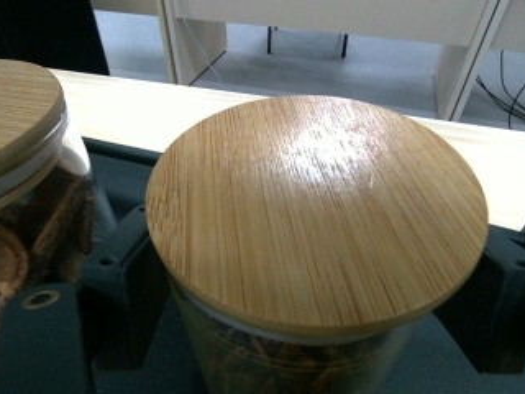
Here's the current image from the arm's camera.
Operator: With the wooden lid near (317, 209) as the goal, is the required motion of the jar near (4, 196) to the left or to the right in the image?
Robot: Right
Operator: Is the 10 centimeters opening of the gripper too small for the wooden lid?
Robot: No
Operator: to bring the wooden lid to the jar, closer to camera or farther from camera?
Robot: Farther
